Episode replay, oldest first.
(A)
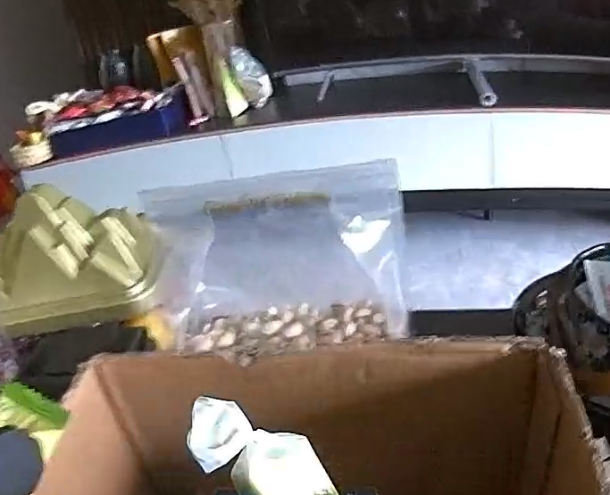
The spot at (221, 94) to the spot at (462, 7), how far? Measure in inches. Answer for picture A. 27.1 inches.
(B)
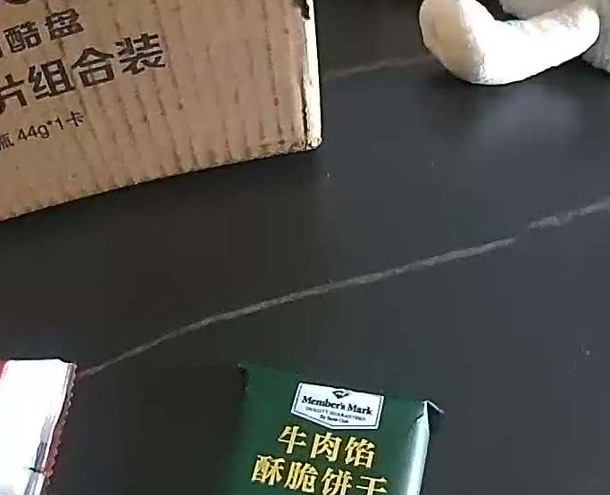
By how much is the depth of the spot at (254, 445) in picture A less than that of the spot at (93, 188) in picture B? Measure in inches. 3.1 inches.
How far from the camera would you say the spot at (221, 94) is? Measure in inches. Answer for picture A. 56.2 inches.
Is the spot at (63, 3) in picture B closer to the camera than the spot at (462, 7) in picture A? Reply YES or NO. YES.
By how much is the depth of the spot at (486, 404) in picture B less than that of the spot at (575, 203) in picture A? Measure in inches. 44.6 inches.
